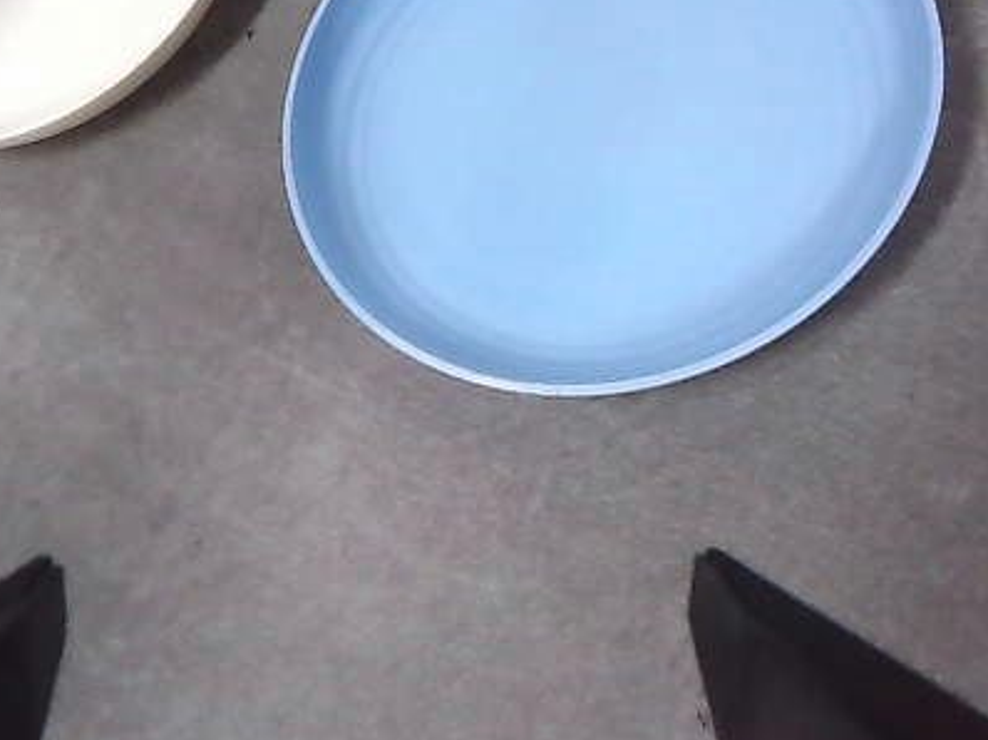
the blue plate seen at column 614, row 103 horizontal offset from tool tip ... right 8 cm
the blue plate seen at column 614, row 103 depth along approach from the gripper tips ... 26 cm
